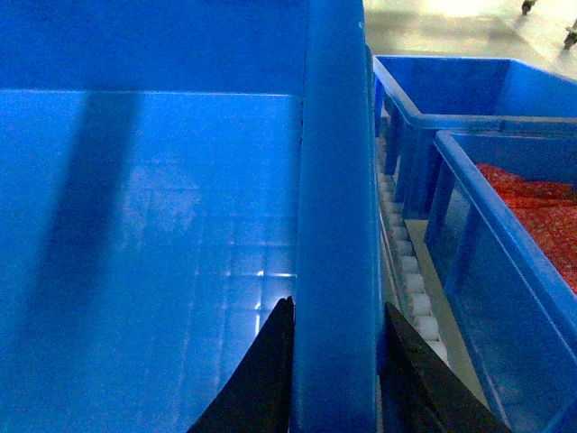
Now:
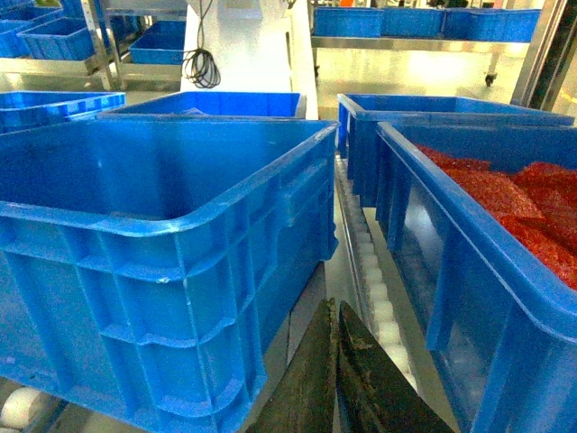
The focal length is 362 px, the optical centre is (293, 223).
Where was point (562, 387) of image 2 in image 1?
out of view
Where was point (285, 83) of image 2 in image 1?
hidden
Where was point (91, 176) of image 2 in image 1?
hidden
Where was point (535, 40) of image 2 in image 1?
out of view
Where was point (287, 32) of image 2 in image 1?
out of view
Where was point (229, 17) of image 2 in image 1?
out of view
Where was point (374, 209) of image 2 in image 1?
[420, 223]
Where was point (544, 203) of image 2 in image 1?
out of view
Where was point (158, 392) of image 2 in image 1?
out of view
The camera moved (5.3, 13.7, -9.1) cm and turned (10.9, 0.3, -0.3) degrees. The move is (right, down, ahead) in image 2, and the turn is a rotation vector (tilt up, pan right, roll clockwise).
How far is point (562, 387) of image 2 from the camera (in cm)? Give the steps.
In image 1: out of view, so can't triangulate
Depth by eye ≈ 17.2 cm
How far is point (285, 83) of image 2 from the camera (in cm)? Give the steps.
In image 1: hidden, so can't triangulate
Depth by eye ≈ 125.2 cm
